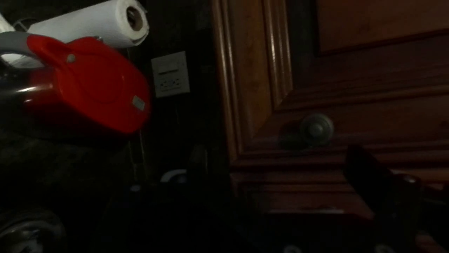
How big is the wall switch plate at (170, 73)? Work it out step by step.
Actual size ≈ 11.2 cm
Edge pixels: (167, 55), (173, 95)
Apparent size = √((173 − 167)² + (95 − 55)²) = 40 px
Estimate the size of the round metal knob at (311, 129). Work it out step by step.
Actual size ≈ 2.6 cm
Edge pixels: (300, 131), (333, 128)
Apparent size = √((333 − 300)² + (131 − 128)²) = 33 px
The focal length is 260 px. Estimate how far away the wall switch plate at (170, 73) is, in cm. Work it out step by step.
Distance from the camera = focal length × actual size / apparent size = 260 × 11.2 / 40 = 72.8 cm
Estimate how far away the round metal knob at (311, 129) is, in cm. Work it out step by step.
Distance from the camera = focal length × actual size / apparent size = 260 × 2.6 / 33 = 20.5 cm
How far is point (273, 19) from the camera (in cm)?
24.3
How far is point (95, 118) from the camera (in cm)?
42.2
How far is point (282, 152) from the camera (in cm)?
25.2
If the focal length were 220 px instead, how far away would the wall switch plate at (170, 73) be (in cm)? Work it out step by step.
Distance from the camera = focal length × actual size / apparent size = 220 × 11.2 / 40 = 61.6 cm
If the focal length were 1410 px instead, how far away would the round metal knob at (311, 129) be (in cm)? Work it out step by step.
Distance from the camera = focal length × actual size / apparent size = 1410 × 2.6 / 33 = 111.1 cm
